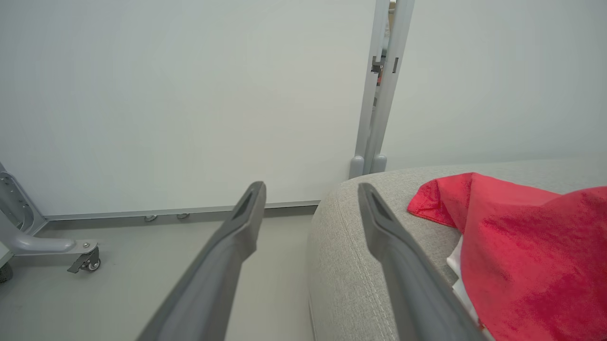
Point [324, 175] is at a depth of 69.2 cm.
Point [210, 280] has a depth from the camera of 6.4 cm.
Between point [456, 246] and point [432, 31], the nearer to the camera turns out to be point [456, 246].
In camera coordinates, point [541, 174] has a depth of 37.3 cm.
